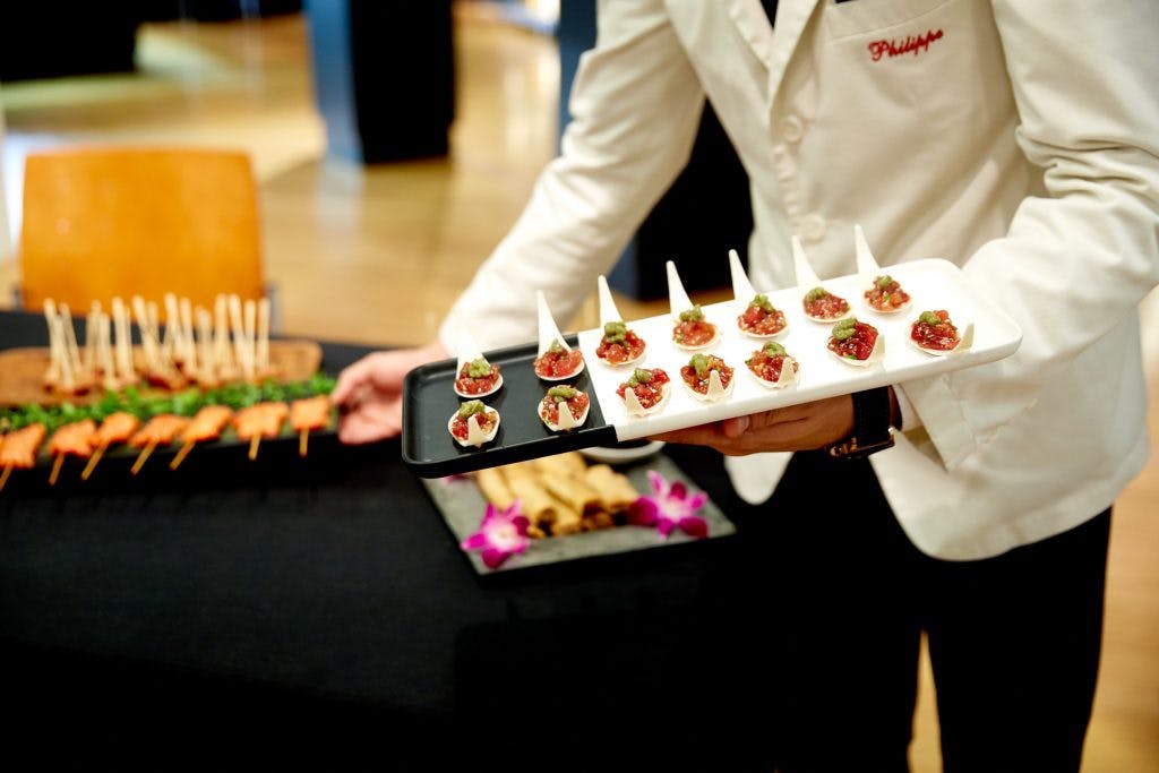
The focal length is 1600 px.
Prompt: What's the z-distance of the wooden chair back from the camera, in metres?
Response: 2.45 m

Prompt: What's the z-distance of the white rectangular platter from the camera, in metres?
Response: 1.31 m

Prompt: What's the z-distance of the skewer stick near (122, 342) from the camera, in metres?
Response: 1.90 m

